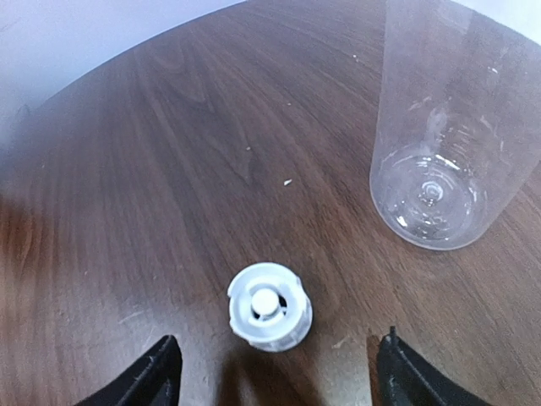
Please tell me how far I should go up or down in the gripper's frame to center on the white cap. Report lengths in millimeters. A rough figure will do.
14 millimetres up relative to the gripper axis.
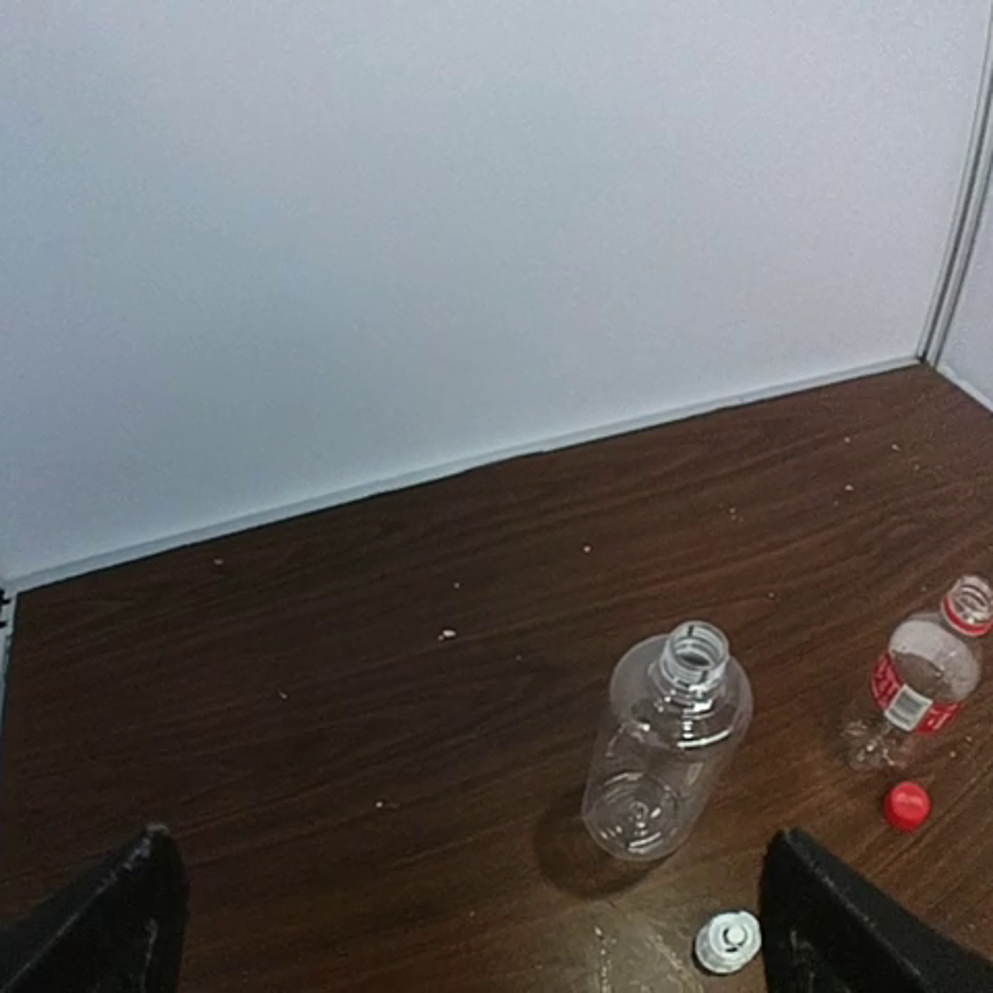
Please tell me how far I should go up or down in the gripper's frame to center on the white cap at (729, 940). Report lengths in millimeters. A rough figure will do.
242 millimetres down relative to the gripper axis.
